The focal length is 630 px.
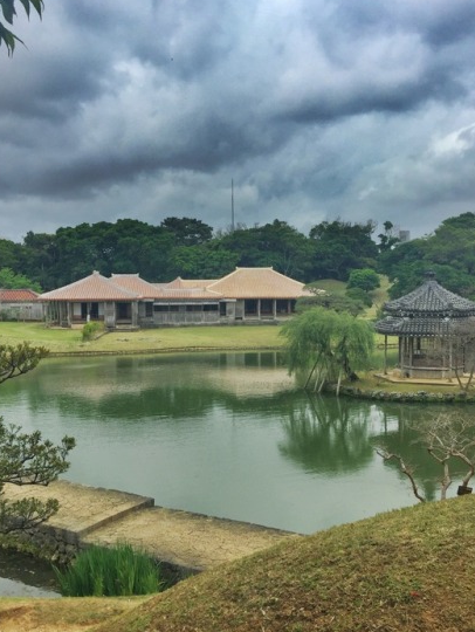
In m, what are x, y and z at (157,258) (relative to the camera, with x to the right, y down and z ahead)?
(-7.41, -5.35, 58.78)

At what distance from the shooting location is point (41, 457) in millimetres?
5732

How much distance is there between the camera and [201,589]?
4332 mm

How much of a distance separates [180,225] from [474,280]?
39268mm

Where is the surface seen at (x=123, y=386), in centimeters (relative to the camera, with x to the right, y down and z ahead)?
(-447, 277, 2478)

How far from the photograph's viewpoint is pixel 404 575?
12.0ft

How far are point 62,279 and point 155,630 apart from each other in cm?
5994

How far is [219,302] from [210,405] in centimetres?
2772

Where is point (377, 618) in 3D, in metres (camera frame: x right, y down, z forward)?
(0.76, 1.65, 3.42)

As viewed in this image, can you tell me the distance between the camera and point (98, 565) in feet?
25.9

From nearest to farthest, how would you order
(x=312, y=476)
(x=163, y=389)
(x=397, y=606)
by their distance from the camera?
(x=397, y=606) < (x=312, y=476) < (x=163, y=389)

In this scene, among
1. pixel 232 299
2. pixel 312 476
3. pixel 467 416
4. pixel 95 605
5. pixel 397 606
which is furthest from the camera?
pixel 232 299

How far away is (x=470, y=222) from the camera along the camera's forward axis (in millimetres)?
60392

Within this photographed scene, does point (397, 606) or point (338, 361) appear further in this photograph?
point (338, 361)

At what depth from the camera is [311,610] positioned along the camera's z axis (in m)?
3.62

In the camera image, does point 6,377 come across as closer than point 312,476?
Yes

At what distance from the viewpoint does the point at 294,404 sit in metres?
21.5

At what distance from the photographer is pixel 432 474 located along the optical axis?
1350 centimetres

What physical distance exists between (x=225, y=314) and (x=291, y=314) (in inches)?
202

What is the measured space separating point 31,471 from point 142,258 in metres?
54.3

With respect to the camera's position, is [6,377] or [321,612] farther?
[6,377]

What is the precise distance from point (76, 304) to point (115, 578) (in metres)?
39.0

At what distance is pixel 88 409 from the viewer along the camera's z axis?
2047 centimetres
